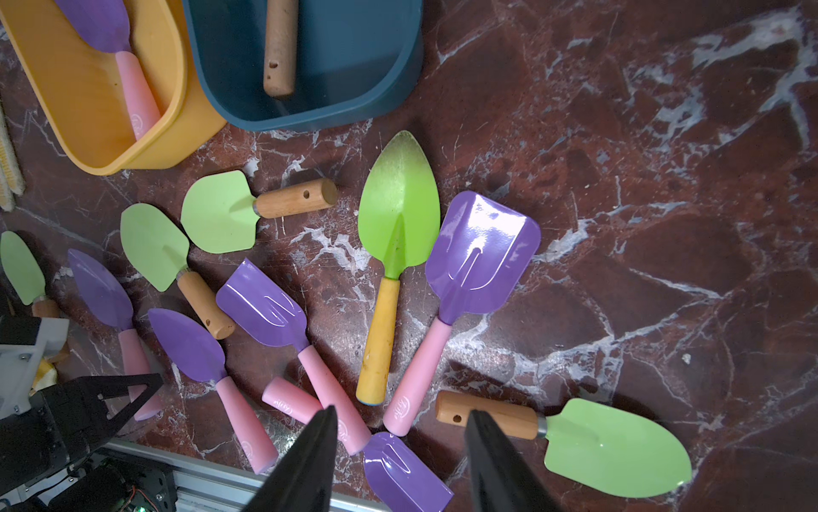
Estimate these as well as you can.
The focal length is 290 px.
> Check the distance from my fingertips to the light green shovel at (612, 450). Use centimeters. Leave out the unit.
23.6
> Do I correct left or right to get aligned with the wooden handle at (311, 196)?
left
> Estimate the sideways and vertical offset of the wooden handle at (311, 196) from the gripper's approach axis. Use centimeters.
left 7.4 / up 2.5
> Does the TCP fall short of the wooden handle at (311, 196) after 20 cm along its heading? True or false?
False
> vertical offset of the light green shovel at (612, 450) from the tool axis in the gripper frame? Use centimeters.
down 14.4
